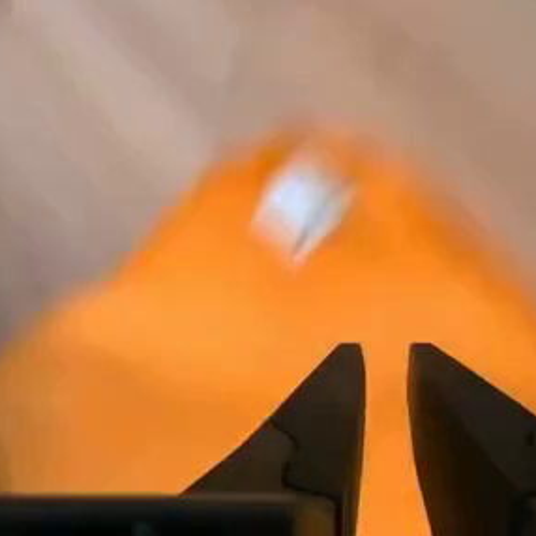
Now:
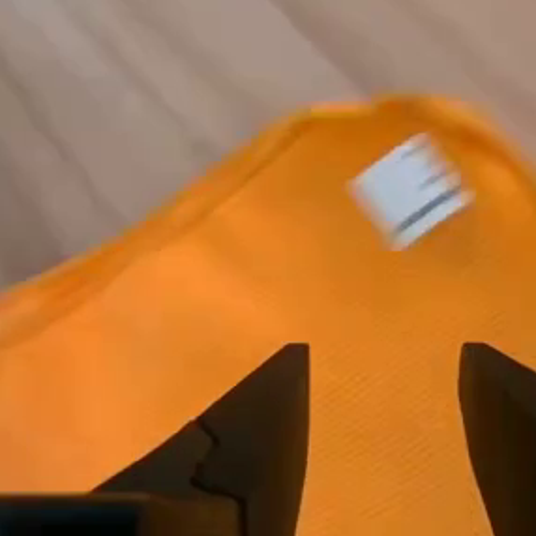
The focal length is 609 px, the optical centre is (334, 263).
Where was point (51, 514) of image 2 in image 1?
on the gripper
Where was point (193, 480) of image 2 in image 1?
on the gripper
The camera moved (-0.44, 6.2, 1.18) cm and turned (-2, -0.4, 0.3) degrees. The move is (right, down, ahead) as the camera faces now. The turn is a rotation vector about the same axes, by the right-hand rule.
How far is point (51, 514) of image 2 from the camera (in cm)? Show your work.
Match in image 1: it moves with the camera, so can't triangulate
Estimated depth ≈ 3.5 cm
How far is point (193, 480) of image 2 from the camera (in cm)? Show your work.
Match in image 1: it moves with the camera, so can't triangulate
Estimated depth ≈ 6.0 cm
